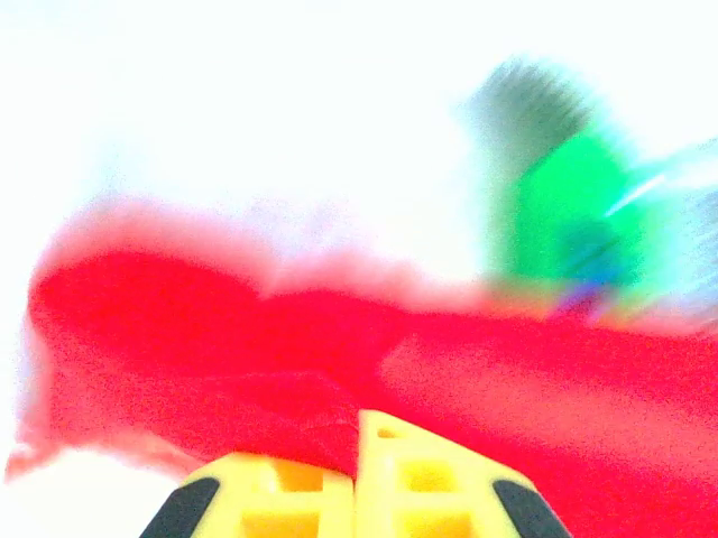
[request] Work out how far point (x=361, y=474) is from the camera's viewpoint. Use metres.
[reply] 0.066 m
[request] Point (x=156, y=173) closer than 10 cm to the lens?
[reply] no
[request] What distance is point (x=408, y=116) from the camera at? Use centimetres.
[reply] 45.3 cm
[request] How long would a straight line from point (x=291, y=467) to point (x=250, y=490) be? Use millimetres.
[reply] 10 mm
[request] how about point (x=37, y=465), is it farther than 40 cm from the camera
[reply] no
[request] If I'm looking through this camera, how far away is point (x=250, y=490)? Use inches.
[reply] 2.5 in
